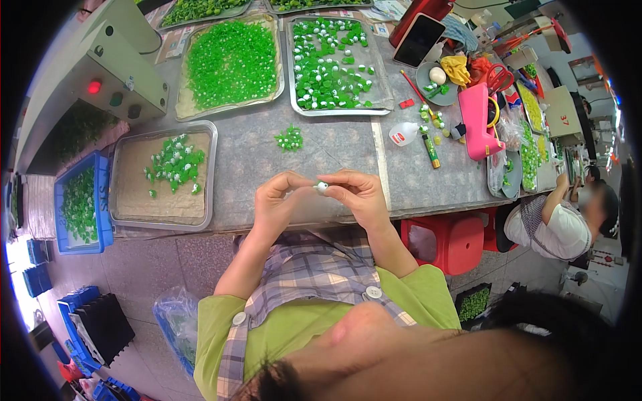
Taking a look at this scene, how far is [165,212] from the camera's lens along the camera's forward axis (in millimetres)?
328

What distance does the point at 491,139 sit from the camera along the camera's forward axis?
0.366m

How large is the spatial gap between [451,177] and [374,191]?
0.293 m

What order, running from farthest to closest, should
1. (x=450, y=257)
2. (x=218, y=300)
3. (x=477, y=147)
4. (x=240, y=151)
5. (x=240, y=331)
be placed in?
(x=450, y=257) → (x=477, y=147) → (x=240, y=151) → (x=218, y=300) → (x=240, y=331)

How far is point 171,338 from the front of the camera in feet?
2.771

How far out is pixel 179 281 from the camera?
983 mm

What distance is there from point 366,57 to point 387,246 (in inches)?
16.62

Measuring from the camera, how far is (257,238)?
0.285 m

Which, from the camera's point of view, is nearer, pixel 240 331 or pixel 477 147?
pixel 240 331

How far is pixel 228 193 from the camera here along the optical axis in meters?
0.350

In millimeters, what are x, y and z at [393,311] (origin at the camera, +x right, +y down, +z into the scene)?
(95, 132, 233)

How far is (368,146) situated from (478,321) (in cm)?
190.2

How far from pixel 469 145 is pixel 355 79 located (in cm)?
33.7

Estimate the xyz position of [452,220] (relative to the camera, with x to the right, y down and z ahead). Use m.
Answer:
(0.566, 0.045, 0.752)

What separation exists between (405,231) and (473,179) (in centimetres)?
63.4

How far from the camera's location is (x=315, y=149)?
0.375m

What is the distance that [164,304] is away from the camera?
2.726 ft

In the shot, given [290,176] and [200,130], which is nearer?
[290,176]

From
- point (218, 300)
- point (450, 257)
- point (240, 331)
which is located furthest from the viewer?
point (450, 257)

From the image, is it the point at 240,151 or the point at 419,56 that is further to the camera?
the point at 419,56

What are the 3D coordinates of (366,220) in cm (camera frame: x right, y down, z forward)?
(6.5, 1.5, 28.4)

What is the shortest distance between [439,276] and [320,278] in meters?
0.227

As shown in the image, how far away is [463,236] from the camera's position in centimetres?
76.1
